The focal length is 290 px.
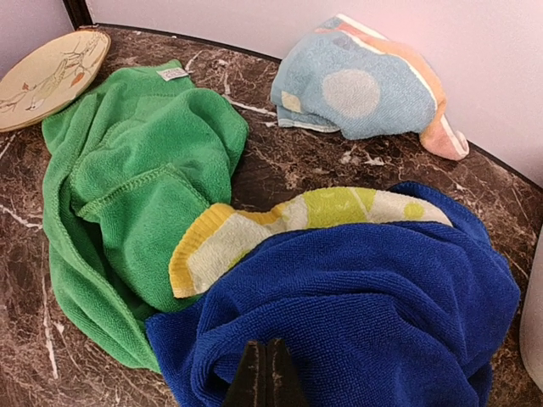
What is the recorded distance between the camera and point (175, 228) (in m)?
0.18

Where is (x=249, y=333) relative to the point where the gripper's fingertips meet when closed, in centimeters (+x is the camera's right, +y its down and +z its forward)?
(-0.5, -0.4, 0.6)

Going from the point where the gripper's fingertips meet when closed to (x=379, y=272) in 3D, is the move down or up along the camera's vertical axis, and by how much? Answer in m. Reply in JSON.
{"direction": "up", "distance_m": 0.021}

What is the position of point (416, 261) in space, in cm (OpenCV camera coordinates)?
(8.3, 3.1, 14.1)

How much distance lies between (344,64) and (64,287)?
269 mm

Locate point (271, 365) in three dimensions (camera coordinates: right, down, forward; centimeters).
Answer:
(0.2, 4.7, 7.5)

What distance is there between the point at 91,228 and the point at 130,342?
0.09 metres

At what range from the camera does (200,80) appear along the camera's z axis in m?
0.30

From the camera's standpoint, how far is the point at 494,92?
0.768 feet

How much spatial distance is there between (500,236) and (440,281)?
0.543ft

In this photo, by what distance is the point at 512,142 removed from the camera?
0.861ft

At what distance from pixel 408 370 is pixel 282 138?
211 millimetres

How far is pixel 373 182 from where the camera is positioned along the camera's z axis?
0.799ft

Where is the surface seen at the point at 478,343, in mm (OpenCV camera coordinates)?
(136, 89, 135)

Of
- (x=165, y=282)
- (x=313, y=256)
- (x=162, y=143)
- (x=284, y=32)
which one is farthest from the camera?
(x=284, y=32)

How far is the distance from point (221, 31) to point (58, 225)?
1.055 ft

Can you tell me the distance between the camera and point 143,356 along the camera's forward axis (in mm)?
147

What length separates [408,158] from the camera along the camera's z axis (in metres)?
0.26

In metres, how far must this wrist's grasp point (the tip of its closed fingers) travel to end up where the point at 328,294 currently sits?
0.04

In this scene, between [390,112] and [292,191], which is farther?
[292,191]

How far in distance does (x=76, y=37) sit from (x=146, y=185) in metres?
0.33

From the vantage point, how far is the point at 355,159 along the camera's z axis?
0.832 ft

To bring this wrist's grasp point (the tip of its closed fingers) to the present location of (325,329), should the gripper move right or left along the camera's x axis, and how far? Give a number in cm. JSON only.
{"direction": "right", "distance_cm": 2.3}

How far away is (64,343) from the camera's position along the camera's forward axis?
16.8cm

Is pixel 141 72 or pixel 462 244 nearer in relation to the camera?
pixel 462 244

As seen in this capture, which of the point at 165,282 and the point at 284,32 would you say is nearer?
the point at 165,282

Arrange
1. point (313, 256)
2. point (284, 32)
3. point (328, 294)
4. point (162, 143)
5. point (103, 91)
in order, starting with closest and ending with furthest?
1. point (328, 294)
2. point (313, 256)
3. point (162, 143)
4. point (103, 91)
5. point (284, 32)
